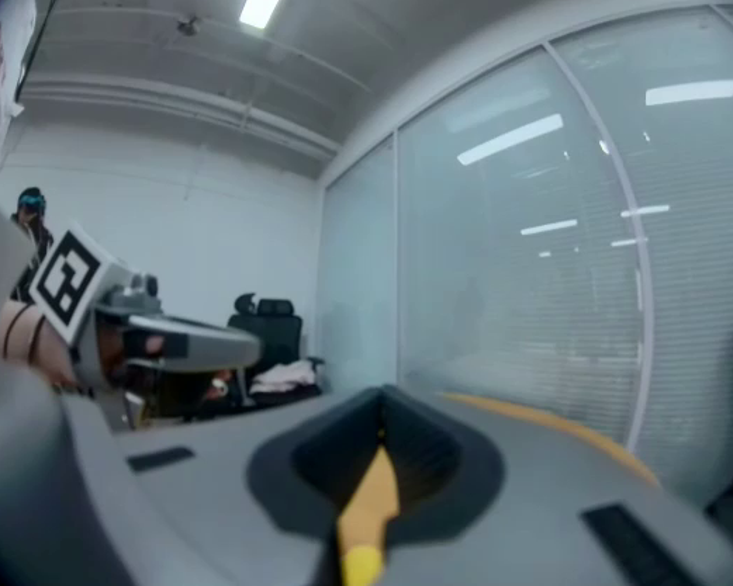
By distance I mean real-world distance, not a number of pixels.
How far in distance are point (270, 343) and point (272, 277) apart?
61.4 centimetres

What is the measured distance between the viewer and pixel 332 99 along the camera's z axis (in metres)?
1.865

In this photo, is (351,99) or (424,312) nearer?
(424,312)

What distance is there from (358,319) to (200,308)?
4.464 feet

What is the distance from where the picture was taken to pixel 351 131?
178.6cm

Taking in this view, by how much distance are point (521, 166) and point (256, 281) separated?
2070mm

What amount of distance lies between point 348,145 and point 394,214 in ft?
3.777

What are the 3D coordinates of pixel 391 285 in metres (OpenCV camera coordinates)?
(0.149, -0.041, 1.232)

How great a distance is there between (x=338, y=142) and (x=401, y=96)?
3.077 ft

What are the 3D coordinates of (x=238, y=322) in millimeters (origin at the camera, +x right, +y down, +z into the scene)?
(-1019, 239, 1553)

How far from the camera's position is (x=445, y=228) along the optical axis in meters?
0.949

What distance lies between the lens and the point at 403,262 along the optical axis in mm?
1171

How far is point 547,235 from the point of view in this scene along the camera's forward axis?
581mm

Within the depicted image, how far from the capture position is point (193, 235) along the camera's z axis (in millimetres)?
1565

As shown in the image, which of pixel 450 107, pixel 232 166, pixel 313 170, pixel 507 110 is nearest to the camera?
pixel 507 110

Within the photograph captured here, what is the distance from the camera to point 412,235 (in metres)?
1.117

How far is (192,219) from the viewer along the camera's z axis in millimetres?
1561

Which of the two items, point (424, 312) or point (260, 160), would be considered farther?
point (260, 160)

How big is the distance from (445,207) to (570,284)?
0.652m

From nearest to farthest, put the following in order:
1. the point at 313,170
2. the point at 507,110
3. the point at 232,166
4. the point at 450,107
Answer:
the point at 507,110 → the point at 450,107 → the point at 232,166 → the point at 313,170

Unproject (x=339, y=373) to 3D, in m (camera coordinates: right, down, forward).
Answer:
(-0.219, 0.647, 1.653)

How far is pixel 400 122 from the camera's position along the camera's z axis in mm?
1212

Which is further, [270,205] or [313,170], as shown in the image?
[313,170]
